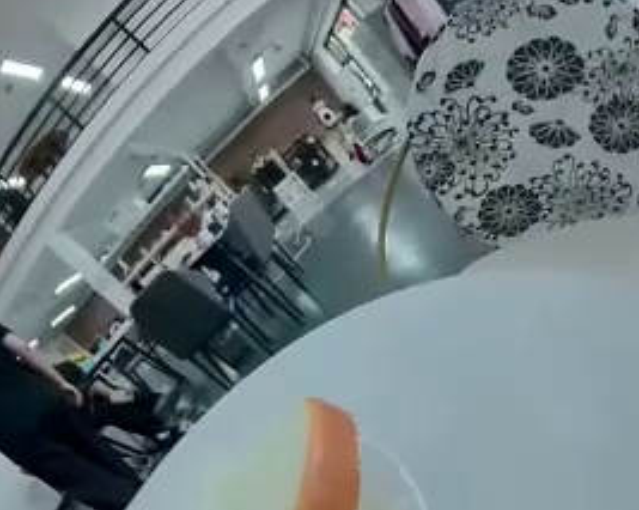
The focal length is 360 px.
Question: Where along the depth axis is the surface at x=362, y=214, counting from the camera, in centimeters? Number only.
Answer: 328.7

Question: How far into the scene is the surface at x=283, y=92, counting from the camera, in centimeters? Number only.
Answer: 713.9

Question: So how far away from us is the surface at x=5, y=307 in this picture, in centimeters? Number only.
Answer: 425.4

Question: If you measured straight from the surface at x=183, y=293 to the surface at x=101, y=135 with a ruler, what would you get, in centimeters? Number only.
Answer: 350.5

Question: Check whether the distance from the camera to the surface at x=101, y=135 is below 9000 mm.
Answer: Yes.

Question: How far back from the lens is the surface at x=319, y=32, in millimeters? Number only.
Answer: 6884

